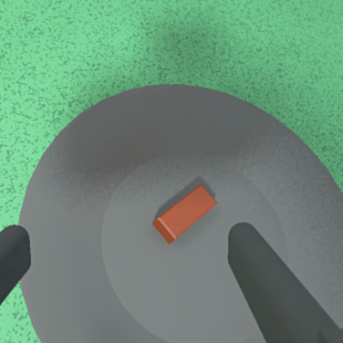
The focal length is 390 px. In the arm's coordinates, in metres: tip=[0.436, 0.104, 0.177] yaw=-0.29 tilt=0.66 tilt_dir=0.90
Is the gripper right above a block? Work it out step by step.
Block: pixel (184, 213)
Where the gripper would land if lowered straight down: (92, 289)
Error right in the image ≈ 0.058 m
Error up in the image ≈ 0.050 m
Image right, in the arm's axes = (cos(yaw), sin(yaw)) = (cos(-0.29), sin(-0.29)) = (0.958, -0.286)
Image up, in the arm's axes = (-sin(yaw), cos(yaw)) = (0.286, 0.958)
Move = error right × image right + error up × image up = 0.058 × (0.958, -0.286) + 0.050 × (0.286, 0.958) = (0.070, 0.031) m
Target = tip + move = (0.436, 0.104) + (0.070, 0.031) = (0.506, 0.135) m
Length of the move = √(0.070² + 0.031²) = 0.077 m
Lined up (within 0.02 m)? 0.077 ≥ 0.02, so no
